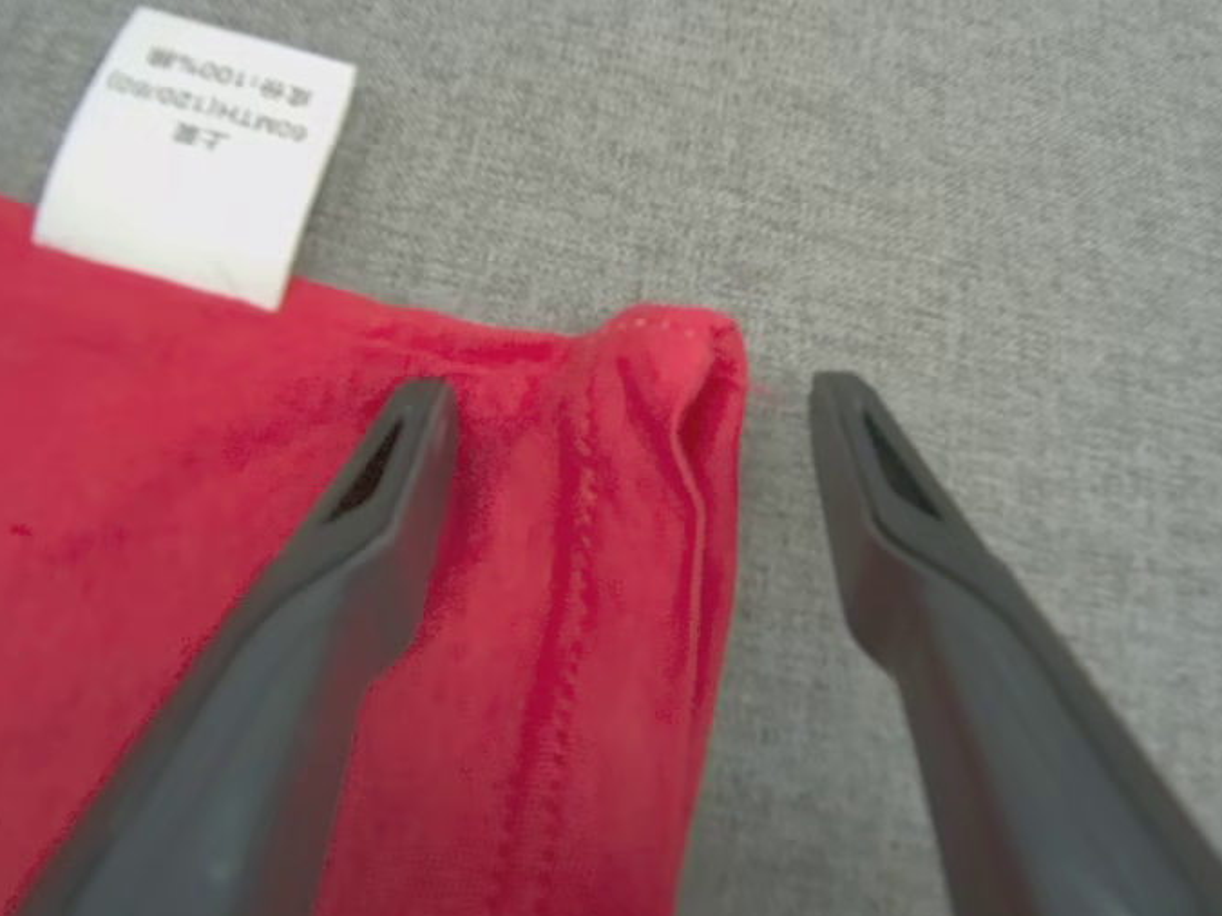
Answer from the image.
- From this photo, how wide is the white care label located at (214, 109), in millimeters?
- 28 millimeters
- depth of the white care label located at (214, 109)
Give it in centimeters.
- 10.5 centimeters
